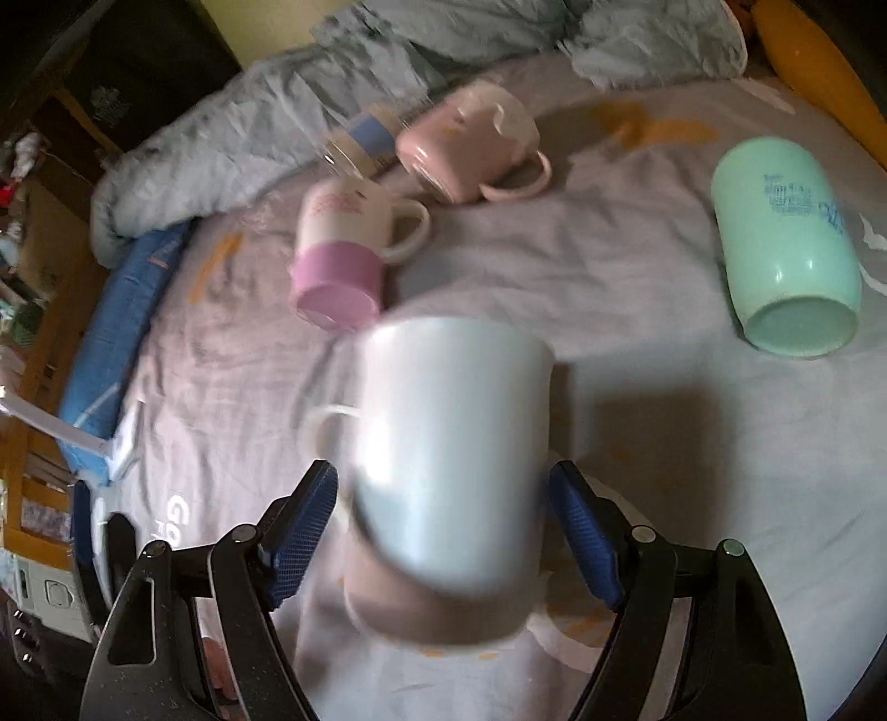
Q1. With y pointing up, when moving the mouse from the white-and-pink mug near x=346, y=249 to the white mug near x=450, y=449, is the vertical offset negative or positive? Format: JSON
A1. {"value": "negative"}

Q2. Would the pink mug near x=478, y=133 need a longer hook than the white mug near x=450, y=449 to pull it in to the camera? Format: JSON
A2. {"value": "yes"}

